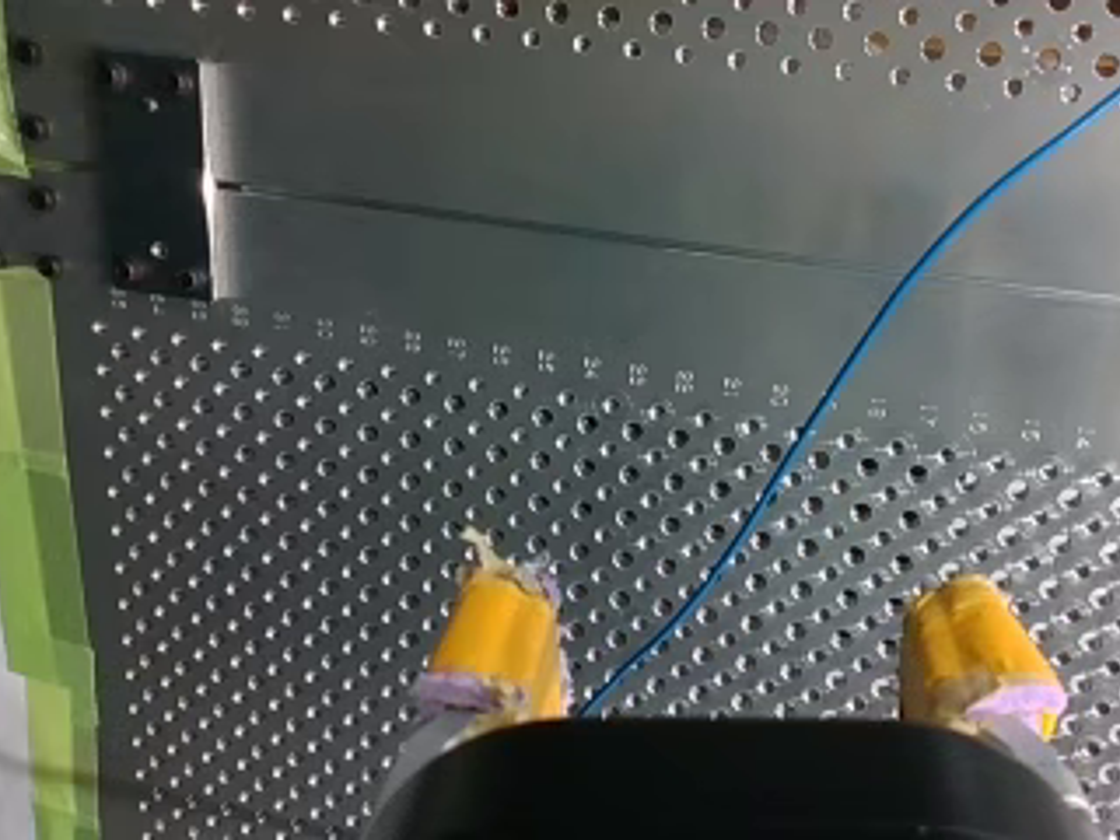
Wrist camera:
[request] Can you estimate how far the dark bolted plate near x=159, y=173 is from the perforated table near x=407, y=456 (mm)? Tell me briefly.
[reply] About 155 millimetres apart.
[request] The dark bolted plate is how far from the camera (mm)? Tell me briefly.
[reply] Approximately 444 millimetres.
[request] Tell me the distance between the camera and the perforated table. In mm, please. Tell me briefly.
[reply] Around 468 millimetres.
